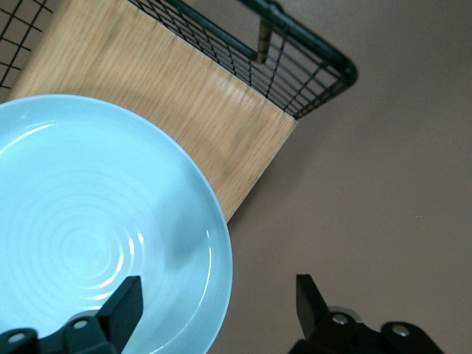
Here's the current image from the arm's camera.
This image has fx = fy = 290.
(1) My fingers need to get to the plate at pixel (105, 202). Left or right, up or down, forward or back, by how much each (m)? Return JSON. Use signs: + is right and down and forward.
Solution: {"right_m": -0.067, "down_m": -0.045, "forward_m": 0.010}
